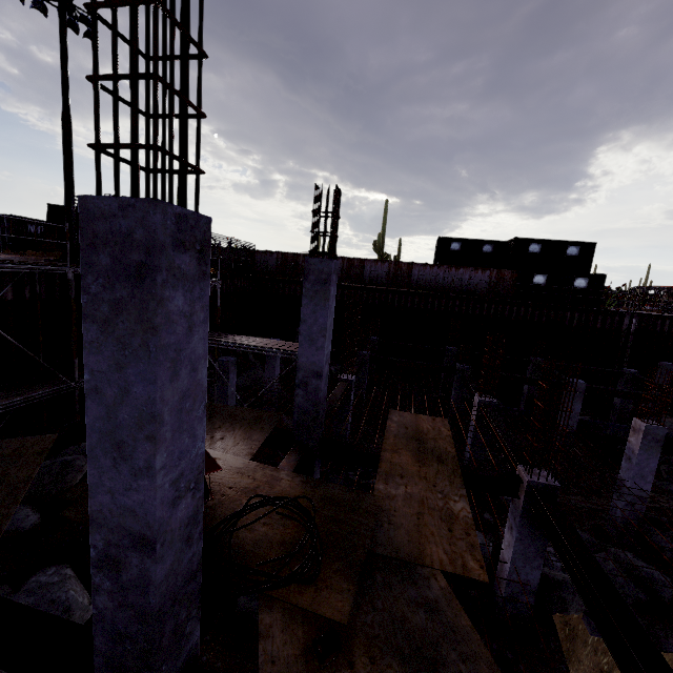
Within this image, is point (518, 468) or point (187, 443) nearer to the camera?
point (187, 443)

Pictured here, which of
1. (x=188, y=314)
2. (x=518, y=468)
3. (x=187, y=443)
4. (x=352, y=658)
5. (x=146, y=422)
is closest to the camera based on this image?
(x=146, y=422)

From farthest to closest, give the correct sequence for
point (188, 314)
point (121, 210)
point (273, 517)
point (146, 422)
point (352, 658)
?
point (273, 517) → point (352, 658) → point (188, 314) → point (146, 422) → point (121, 210)

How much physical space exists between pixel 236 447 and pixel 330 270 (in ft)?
14.0

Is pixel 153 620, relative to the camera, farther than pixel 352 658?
No

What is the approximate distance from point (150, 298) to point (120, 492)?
1.51m

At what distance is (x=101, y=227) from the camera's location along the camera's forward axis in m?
2.23

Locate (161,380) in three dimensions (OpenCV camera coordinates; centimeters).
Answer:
(-123, 31, 236)

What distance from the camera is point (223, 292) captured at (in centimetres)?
2338

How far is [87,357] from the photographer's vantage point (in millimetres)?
2406

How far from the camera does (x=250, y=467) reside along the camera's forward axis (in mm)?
6406

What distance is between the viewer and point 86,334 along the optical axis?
7.80 feet

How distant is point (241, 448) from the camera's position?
7172mm

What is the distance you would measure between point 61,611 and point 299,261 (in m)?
26.2

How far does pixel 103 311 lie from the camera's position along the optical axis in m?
2.32

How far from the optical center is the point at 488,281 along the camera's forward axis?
2677cm

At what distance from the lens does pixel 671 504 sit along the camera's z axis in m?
15.3

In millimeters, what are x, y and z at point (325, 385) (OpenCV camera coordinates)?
(-255, 1130, 7777)

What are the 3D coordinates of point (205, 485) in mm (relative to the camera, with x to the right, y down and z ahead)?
(-2018, 2294, 5188)

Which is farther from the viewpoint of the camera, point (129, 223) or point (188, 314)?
point (188, 314)

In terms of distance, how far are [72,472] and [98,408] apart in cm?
1001

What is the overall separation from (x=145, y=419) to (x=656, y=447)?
14.5 meters

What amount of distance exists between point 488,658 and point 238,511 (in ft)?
11.7
